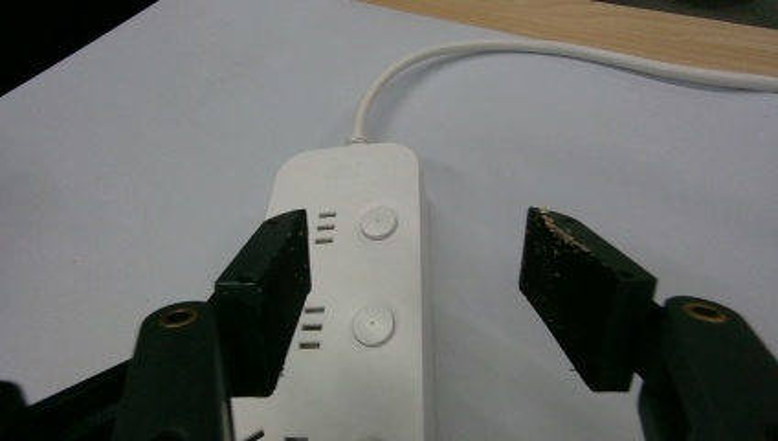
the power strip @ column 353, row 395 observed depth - 0.12 m
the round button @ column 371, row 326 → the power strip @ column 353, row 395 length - 0.02 m
